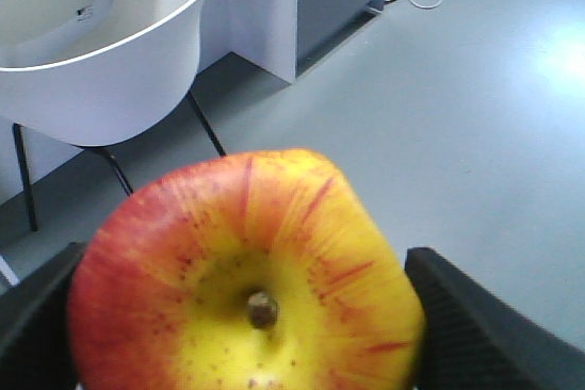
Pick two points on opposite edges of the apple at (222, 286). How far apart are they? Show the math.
Actual size ≈ 6.4 cm
Edge pixels: (72, 286), (410, 286)
Size in pixels = 410 - 72 = 338 px
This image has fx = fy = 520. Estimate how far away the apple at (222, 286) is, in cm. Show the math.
Distance from the camera = focal length · actual size / size in pixels = 520 · 6.4 / 338 = 9.8 cm
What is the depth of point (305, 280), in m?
0.102
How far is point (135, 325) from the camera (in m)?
0.096
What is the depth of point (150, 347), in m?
0.096
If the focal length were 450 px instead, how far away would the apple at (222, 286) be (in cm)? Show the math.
Distance from the camera = focal length · actual size / size in pixels = 450 · 6.4 / 338 = 8.5 cm
